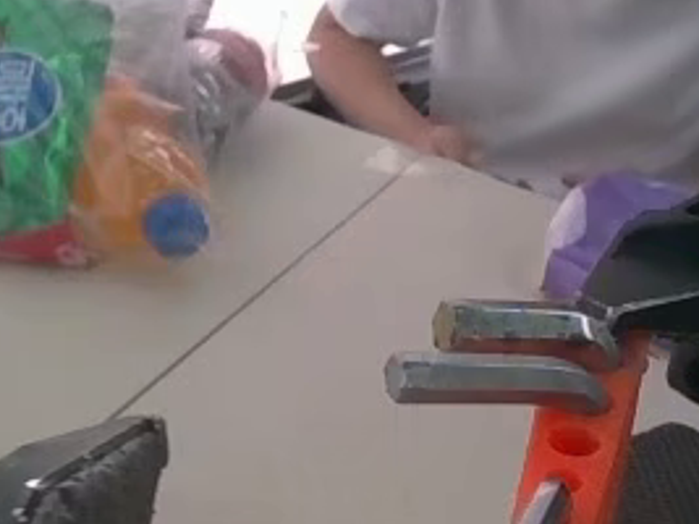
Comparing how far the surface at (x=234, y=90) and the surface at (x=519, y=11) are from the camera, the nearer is the surface at (x=234, y=90).
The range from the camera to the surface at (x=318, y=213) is 63.0 cm.
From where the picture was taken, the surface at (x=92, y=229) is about 49.5 cm away.
